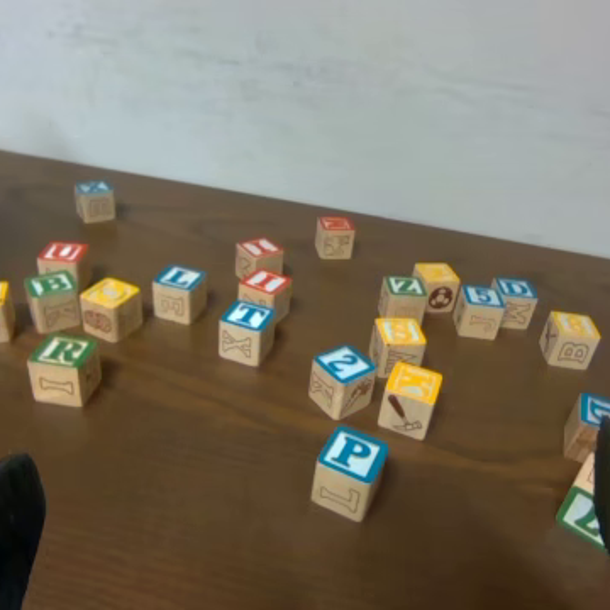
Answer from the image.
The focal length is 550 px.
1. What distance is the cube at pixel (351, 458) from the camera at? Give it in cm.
around 27.6 cm
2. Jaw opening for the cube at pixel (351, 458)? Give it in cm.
around 3.2 cm
